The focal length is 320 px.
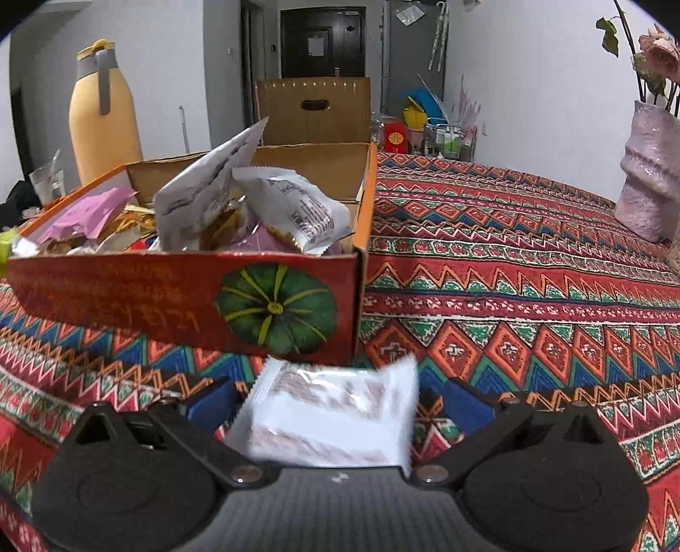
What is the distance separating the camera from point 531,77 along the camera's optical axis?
2.736ft

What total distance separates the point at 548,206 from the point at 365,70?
437.6 centimetres

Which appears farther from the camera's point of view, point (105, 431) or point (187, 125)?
point (187, 125)

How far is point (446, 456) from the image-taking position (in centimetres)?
6.1

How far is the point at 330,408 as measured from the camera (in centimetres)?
12.4

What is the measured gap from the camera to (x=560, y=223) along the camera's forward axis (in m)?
0.33

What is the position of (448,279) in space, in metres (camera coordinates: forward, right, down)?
(0.229, 0.080, -0.021)

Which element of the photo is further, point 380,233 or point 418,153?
point 418,153

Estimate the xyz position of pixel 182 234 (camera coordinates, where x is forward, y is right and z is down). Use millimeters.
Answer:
(137, -77, -35)

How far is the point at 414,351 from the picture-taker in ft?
0.57

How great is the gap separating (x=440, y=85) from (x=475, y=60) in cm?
91.0

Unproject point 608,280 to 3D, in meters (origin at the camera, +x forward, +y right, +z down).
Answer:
(0.237, 0.274, -0.027)

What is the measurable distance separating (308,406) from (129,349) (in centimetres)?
13.2

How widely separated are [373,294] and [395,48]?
2864 millimetres

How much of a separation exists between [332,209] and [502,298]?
137mm

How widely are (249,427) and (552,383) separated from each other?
0.16m

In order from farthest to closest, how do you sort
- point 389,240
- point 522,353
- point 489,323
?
point 389,240 > point 489,323 > point 522,353

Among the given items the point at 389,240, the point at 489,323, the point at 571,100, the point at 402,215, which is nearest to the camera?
the point at 489,323

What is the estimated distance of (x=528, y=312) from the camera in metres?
0.20

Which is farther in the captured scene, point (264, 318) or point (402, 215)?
point (402, 215)

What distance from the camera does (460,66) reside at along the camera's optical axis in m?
1.68

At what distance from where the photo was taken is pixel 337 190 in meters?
0.32

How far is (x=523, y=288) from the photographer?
8.75 inches
